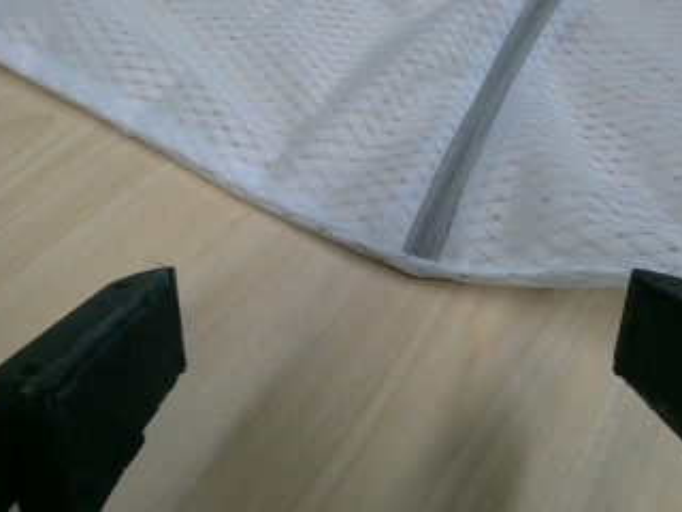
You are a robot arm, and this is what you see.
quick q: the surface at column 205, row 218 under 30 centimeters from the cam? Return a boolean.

True

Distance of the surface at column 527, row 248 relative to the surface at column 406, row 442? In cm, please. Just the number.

7.2

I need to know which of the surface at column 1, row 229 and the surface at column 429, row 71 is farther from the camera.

surface at column 429, row 71

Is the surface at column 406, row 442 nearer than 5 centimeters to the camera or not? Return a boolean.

False

